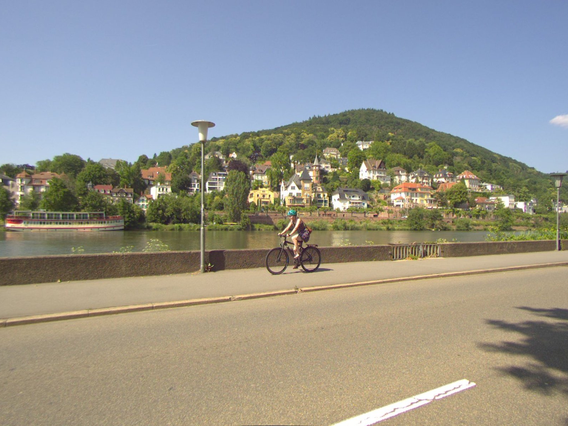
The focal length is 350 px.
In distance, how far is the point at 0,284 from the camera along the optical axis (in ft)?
23.9

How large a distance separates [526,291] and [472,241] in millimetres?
9317

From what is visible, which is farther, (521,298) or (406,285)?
(406,285)

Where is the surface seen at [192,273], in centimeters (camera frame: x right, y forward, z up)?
(-239, 905, -152)

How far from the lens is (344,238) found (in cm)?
1368

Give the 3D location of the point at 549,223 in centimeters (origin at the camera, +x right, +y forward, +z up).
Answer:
(1785, 2395, -69)

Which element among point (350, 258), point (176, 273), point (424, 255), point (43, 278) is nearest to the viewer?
point (43, 278)

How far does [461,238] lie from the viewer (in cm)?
1603

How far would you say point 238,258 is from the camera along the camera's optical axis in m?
10.2

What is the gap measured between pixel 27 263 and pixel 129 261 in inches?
82.1

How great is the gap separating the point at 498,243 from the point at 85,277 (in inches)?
704

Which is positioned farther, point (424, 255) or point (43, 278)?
point (424, 255)

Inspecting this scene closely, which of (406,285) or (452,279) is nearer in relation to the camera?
(406,285)

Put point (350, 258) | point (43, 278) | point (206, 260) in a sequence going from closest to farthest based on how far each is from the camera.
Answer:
point (43, 278), point (206, 260), point (350, 258)

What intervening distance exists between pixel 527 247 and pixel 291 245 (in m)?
15.8

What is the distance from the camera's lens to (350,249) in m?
12.5

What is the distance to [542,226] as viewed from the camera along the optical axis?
23933mm

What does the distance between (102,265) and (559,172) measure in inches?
936

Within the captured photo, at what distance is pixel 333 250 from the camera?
12.0 metres

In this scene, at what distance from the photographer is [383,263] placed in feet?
38.1

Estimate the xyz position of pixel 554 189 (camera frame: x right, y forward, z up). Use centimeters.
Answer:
(1551, 2041, 133)

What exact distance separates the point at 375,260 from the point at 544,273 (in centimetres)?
497

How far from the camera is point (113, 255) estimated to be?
846 centimetres
